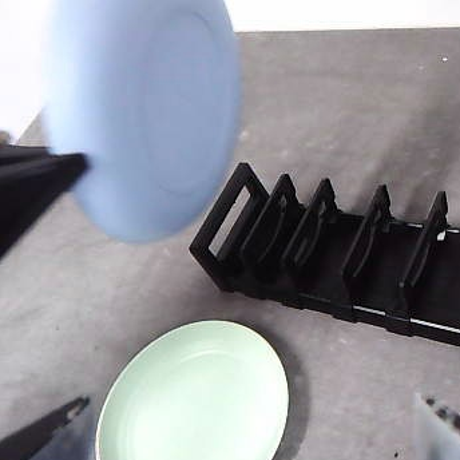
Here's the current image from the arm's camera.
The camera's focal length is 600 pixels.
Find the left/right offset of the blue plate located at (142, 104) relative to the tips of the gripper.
Looks like 7.6 centimeters left.
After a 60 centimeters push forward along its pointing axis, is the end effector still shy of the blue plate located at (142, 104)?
No.
